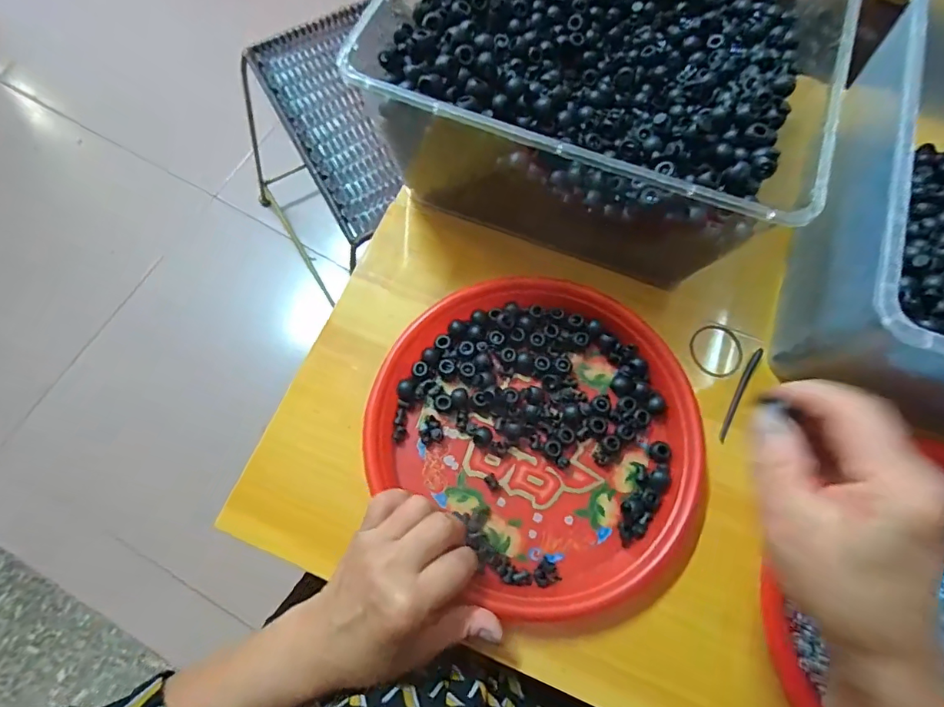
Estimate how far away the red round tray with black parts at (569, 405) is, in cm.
36.4
